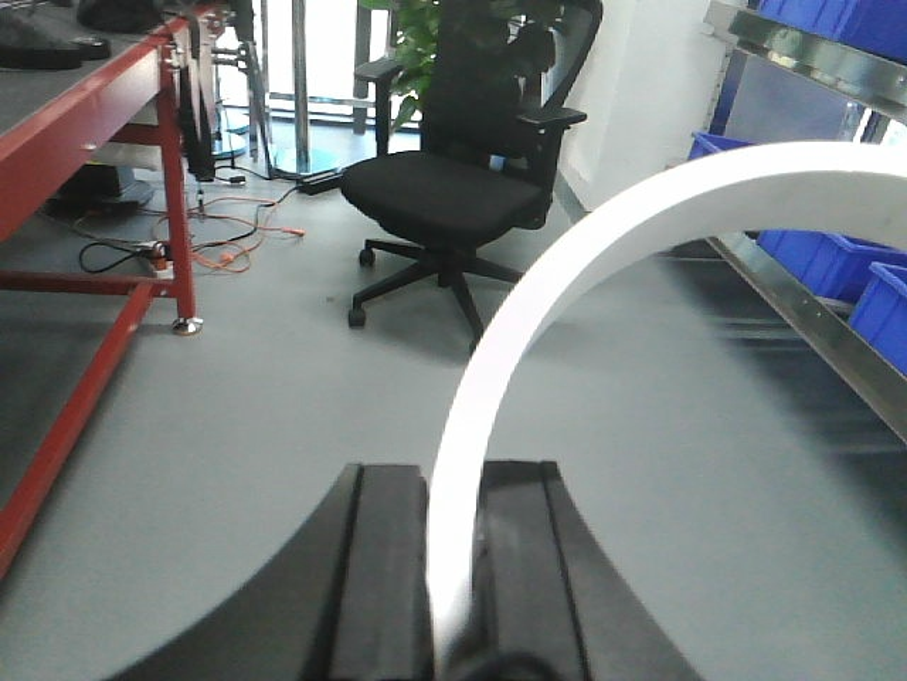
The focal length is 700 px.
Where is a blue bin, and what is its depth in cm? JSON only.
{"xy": [880, 312], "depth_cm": 152.0}
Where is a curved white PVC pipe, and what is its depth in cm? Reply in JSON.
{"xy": [845, 187], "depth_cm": 11.3}
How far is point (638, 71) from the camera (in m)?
2.378
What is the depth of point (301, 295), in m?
2.130
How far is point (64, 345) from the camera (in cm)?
182.1
